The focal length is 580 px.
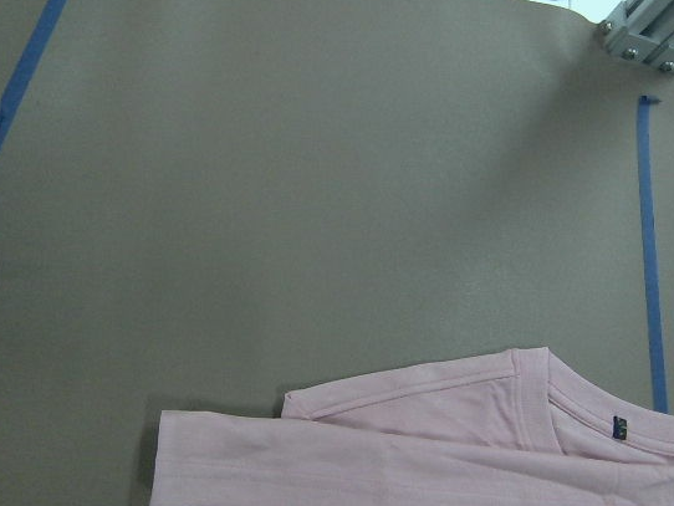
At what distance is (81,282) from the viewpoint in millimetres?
292

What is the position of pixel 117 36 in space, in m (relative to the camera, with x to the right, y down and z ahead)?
(-0.131, -0.129, 0.351)

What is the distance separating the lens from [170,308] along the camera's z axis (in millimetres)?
297

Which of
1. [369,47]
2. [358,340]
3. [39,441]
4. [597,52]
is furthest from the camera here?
[597,52]

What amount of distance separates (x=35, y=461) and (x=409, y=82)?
1.006 ft

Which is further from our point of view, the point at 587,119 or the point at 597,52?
the point at 597,52

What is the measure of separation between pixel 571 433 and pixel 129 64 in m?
0.332

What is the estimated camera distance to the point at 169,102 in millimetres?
342

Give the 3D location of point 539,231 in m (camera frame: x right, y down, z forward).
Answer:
(0.128, -0.013, 0.367)

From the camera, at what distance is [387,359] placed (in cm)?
31.3

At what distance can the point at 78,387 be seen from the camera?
0.899ft

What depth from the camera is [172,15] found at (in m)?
0.366

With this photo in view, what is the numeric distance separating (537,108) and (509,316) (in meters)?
0.157

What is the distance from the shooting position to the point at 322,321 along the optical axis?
1.027 ft

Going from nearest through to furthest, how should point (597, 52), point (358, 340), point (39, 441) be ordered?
point (39, 441) < point (358, 340) < point (597, 52)

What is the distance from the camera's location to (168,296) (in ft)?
0.982

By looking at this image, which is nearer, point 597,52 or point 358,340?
point 358,340

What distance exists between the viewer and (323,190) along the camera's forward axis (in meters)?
0.343

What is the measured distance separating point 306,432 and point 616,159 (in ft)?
0.937

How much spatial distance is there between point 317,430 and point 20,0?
0.992 feet

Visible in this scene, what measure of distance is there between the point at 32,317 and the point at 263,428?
12.4cm

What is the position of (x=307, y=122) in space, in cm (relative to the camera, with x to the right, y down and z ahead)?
(-1.8, -8.0, 35.9)

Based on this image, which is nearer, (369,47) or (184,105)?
(184,105)
